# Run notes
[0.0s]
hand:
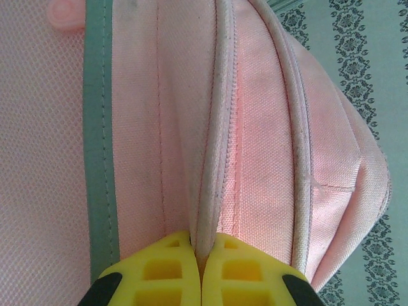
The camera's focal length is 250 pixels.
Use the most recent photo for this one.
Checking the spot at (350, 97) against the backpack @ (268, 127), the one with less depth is the backpack @ (268, 127).
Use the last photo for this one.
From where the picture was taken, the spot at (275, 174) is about 4.3 in away.
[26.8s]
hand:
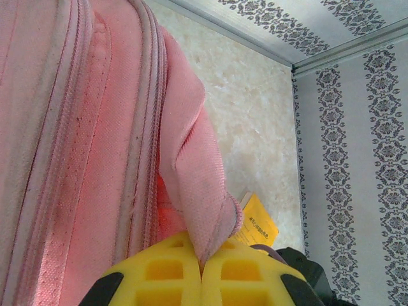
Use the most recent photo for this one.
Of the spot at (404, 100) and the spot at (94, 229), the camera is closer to the spot at (94, 229).
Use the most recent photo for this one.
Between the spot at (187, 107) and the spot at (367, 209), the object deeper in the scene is the spot at (367, 209).
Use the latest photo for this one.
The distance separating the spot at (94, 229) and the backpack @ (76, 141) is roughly 1.5 in.
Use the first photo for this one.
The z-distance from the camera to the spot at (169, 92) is 3.8 in.
